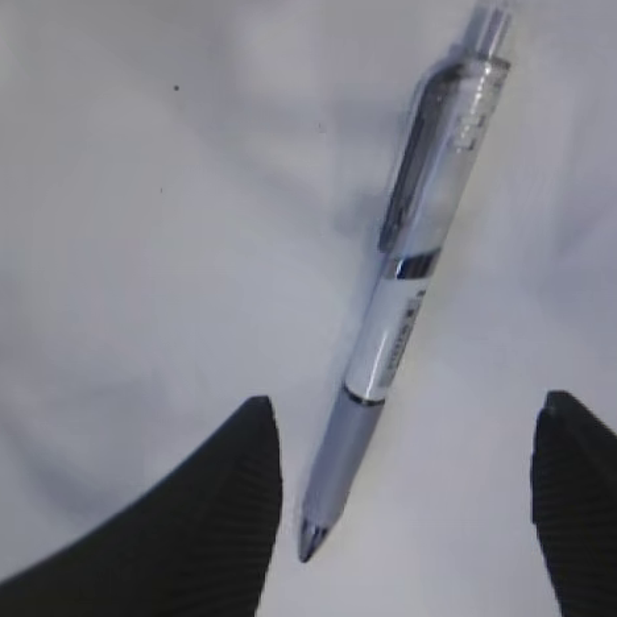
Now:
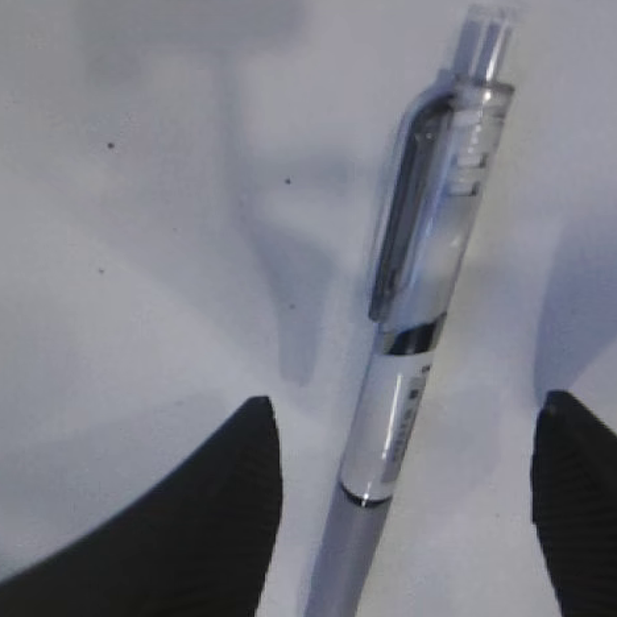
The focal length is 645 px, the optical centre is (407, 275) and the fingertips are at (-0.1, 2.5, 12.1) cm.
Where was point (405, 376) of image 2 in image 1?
[404, 297]
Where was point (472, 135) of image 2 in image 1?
[474, 99]
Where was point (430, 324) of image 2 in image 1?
[428, 256]
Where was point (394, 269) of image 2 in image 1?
[402, 208]
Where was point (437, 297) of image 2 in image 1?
[435, 232]
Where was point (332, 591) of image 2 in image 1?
[330, 477]
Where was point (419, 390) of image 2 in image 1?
[414, 310]
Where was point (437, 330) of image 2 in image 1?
[433, 261]
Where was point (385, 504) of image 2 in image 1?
[380, 405]
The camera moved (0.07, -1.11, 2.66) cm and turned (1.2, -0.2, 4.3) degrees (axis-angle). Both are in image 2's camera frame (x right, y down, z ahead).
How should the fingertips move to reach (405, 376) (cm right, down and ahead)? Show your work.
Match in image 1: (404, 297)
Lens distortion: small
Without the rotation = (404, 297) rotated by (-1.2, 0.2, -4.3) degrees = (408, 311)
Parallax in y = 311 − 376 = -65 px
Pixels from centre = 311 − 275 = 36 px
Depth = (focal length × move down − pixels from centre × move ahead) ÷ parallax = (645 × (-1.11) − 36 × 2.66) ÷ (-65) = (-715.95 − 95.76) ÷ (-65) = -811.71 ÷ (-65) = 12.5 cm
Right of the camera = (x − centre x) × depth ÷ focal length = (405 − 407) × 12.5 ÷ 645 = 0.0 cm
Down from the camera = (y − centre y) × depth ÷ focal length = (376 − 275) × 12.5 ÷ 645 = 2.0 cm
From the fingertips = (right, down, depth) − fingertips = (0.0, 2.0, 12.5) − (-0.1, 2.5, 12.1) = (0.1, -0.5, 0.4) cm
Between the fingers? maybe
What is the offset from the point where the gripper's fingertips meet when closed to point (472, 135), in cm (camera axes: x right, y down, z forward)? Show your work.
Match in image 1: (474, 99)
Lens distortion: small
Without the rotation = (474, 99) rotated by (-1.2, 0.2, -4.3) degrees = (463, 109)
Parallax in y = 109 − 135 = -26 px
Pixels from centre = 109 − 275 = -166 px
Depth = (focal length × move down − pixels from centre × move ahead) ÷ parallax = (645 × (-1.11) − (-166) × 2.66) ÷ (-26) = (-715.95 − (-441.56)) ÷ (-26) = -274.39 ÷ (-26) = 10.6 cm
Right of the camera = (x − centre x) × depth ÷ focal length = (472 − 407) × 10.6 ÷ 645 = 1.1 cm
Down from the camera = (y − centre y) × depth ÷ focal length = (135 − 275) × 10.6 ÷ 645 = -2.3 cm
From the fingertips = (right, down, depth) − fingertips = (1.1, -2.3, 10.6) − (-0.1, 2.5, 12.1) = (1.2, -4.8, -1.5) cm
Between the fingers? no
